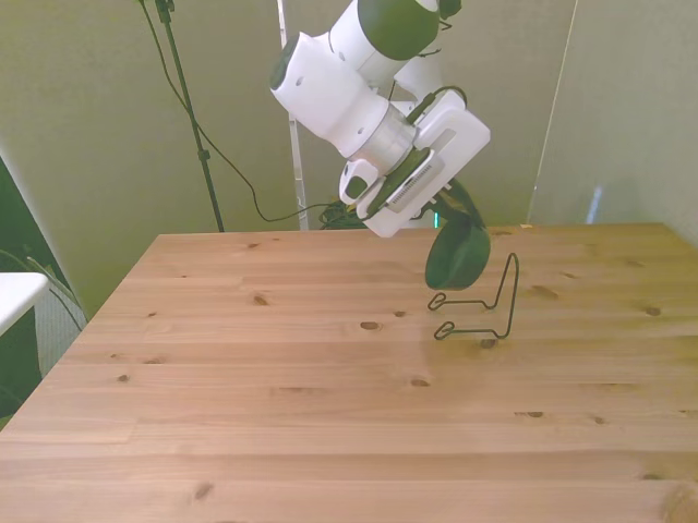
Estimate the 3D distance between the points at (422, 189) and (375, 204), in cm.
6.5
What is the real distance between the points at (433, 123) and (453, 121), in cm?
2.3
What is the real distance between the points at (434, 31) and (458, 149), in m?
0.14
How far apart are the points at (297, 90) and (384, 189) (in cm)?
16.8
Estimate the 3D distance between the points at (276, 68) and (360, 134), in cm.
11.8
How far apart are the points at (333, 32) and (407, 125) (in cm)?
14.5
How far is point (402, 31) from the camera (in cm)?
46.3
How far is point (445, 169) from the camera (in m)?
0.55
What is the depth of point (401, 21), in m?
0.46
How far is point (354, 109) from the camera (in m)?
0.49
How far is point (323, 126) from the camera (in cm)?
49.7
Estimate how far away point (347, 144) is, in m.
0.51
